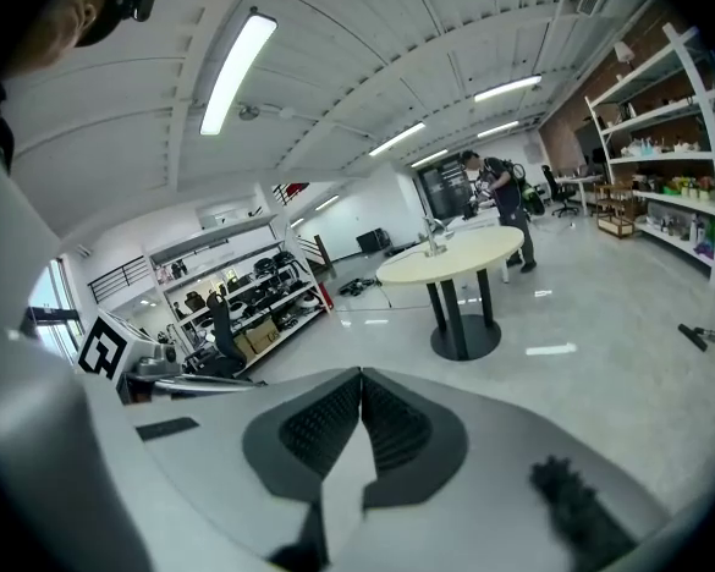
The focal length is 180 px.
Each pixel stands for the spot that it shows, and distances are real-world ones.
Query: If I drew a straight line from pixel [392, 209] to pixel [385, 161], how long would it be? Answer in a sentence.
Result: I'd say 5.0 feet.
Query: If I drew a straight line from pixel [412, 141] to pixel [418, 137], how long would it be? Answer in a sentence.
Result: I'd say 0.7 feet.
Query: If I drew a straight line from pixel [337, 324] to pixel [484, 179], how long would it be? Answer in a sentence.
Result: I'd say 8.8 feet.
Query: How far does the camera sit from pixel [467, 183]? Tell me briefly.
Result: Roughly 16.7 feet from the viewpoint.
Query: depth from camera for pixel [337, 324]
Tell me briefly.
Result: Depth: 8.7 feet.
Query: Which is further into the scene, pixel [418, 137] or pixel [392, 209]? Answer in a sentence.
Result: Pixel [392, 209], it's more distant.
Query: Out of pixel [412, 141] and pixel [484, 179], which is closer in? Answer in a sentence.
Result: The nearer one is pixel [484, 179].
